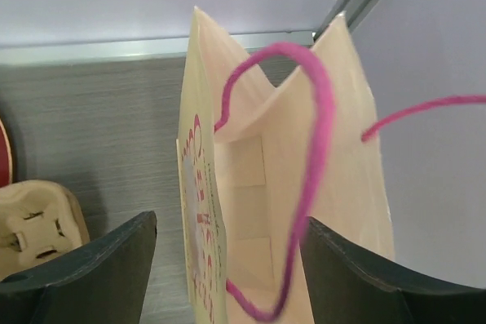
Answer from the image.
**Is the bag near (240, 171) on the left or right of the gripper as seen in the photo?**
right

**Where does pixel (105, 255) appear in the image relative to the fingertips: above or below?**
below

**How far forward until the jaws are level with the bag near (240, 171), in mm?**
about 192 mm

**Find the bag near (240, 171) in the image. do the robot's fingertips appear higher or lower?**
lower

